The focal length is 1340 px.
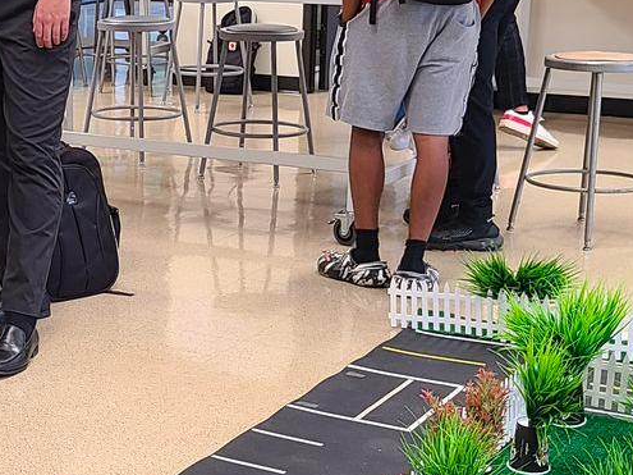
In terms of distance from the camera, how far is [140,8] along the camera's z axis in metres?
9.07

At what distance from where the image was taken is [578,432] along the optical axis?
2.77 m

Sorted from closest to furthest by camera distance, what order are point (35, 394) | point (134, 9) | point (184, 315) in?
point (35, 394) < point (184, 315) < point (134, 9)

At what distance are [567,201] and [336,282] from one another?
143 centimetres

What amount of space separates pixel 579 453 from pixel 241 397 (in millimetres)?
747

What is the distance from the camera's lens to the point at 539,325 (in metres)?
2.62

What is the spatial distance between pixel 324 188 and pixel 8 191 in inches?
83.2

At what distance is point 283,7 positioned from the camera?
25.0 ft

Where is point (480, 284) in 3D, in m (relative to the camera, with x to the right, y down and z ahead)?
(0.37, 0.11, 3.22)

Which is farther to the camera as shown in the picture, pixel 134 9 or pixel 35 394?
pixel 134 9

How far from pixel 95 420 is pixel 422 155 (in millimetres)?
1369

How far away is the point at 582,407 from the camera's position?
2830 millimetres

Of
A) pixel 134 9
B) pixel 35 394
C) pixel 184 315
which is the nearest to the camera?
pixel 35 394

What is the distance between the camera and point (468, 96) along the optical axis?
4108 millimetres

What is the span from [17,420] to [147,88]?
16.5ft

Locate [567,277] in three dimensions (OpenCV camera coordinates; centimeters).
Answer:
(55, 9, 315)

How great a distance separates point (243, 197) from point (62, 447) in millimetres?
2535

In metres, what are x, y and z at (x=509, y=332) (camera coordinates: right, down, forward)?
(0.37, 0.18, 2.73)

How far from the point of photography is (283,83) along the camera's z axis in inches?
303

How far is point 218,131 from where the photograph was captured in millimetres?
6113

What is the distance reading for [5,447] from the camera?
2.66 meters

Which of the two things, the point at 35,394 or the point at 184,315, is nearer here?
the point at 35,394
